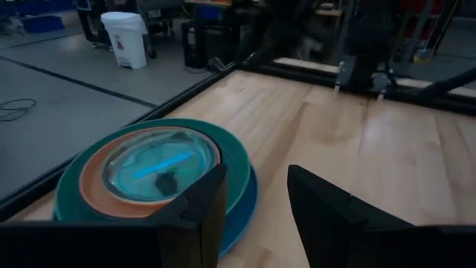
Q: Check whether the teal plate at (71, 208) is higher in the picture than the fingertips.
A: No
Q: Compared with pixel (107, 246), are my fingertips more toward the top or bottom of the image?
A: Top
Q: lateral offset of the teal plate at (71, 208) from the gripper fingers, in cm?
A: Left 20.9 cm
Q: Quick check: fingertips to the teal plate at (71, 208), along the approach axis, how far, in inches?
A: 5.4 in
